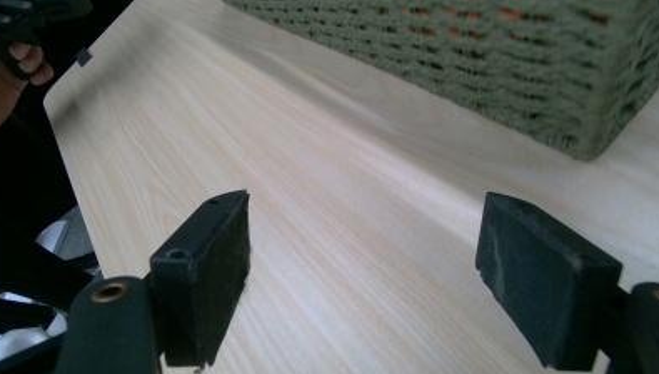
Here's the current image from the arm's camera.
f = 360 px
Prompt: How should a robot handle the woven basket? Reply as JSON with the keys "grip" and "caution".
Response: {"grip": "pinch the top rim of one side gently", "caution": "keep it level and avoid snagging the weave"}

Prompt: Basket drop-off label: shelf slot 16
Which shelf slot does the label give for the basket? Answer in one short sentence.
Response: The label gives shelf slot 16 for the basket.

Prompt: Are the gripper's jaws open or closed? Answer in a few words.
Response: Open, holding nothing

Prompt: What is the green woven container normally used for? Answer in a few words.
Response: Storing or carrying small items

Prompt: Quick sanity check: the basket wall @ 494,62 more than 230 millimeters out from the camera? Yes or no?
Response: No.

